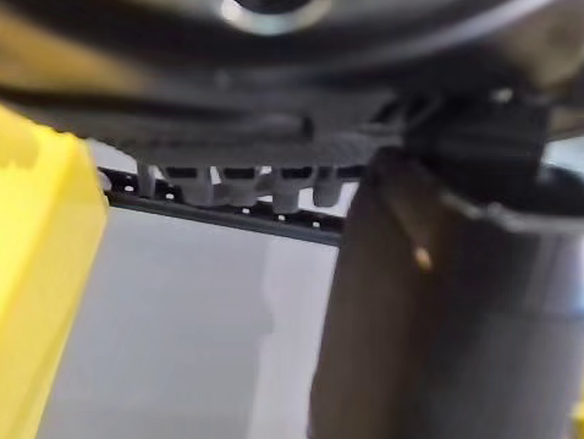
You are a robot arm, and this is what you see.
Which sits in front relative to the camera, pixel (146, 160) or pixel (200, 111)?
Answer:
The closer one is pixel (200, 111).
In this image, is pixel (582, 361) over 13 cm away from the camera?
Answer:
no
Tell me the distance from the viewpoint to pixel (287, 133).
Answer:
7.0 cm.
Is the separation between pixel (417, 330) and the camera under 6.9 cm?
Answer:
yes
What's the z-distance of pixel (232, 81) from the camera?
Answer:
Pixel (232, 81) sits about 5.7 cm away.
